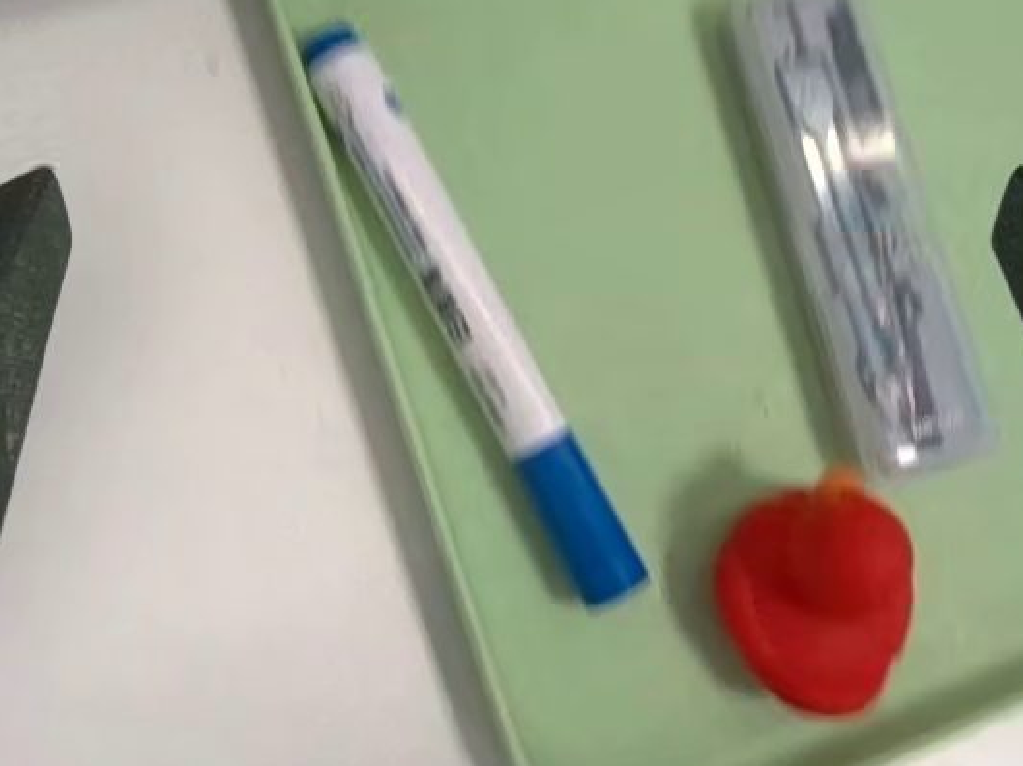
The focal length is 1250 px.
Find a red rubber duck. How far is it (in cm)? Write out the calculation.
Position in the image: (813, 569)
Edge pixels: (765, 502), (884, 685)
Size in the image = sqrt((884 - 765)^2 + (685 - 502)^2) = 218 px
Physical size: about 4.6 cm
Distance from the camera = focal length * physical size / size in the image = 1250 * 4.6 / 218 = 26.4 cm
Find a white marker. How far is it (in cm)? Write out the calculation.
Position in the image: (358, 99)
Edge pixels: (321, 32), (620, 597)
Size in the image = sqrt((620 - 321)^2 + (597 - 32)^2) = 639 px
Physical size: about 14.5 cm
Distance from the camera = focal length * physical size / size in the image = 1250 * 14.5 / 639 = 28.4 cm
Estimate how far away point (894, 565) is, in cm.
25.9
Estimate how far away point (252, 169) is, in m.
0.296
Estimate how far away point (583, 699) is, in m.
0.283
